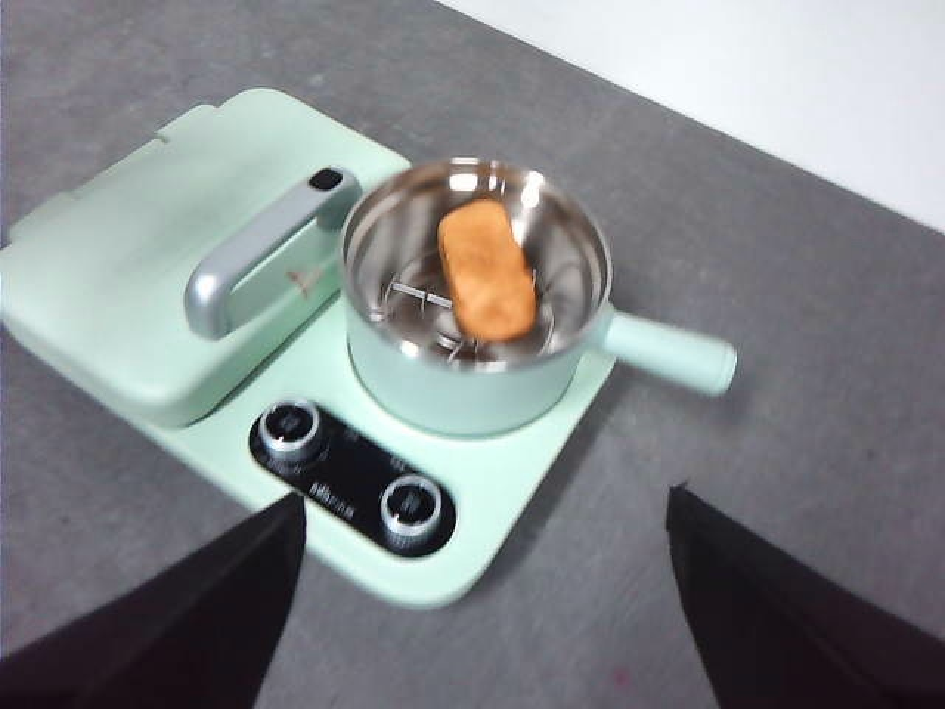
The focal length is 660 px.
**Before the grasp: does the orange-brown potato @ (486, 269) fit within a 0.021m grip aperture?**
Nope.

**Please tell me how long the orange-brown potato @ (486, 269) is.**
0.087m.

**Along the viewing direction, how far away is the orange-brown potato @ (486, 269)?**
0.373m.

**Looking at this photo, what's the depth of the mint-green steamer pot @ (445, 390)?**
0.359m.

